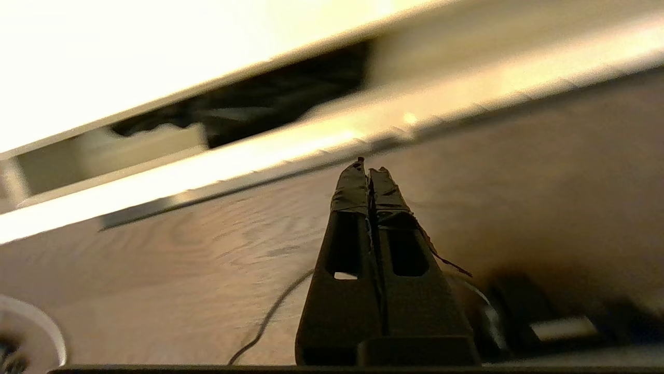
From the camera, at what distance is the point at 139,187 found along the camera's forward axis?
0.20m

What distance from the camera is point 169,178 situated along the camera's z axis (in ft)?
0.66

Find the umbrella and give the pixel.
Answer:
(270, 104)
